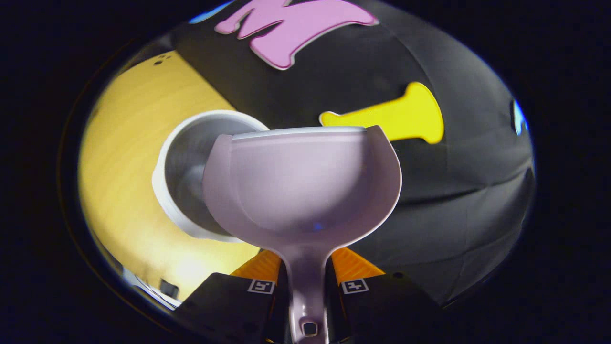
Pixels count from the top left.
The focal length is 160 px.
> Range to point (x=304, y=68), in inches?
About 9.2in from the camera.
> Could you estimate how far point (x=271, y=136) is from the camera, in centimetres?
Approximately 17.3cm.
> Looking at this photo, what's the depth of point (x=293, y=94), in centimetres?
I'd say 30.4cm.
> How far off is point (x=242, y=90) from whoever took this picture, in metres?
The camera is 0.352m from point (x=242, y=90).
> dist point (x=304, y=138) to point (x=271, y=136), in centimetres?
About 3.9cm.
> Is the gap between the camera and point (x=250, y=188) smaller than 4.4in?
no
